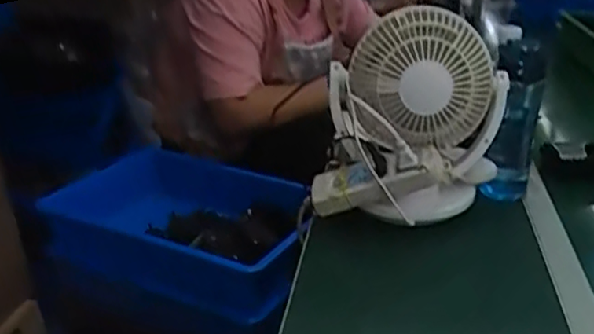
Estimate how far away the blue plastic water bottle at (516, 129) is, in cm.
90.9
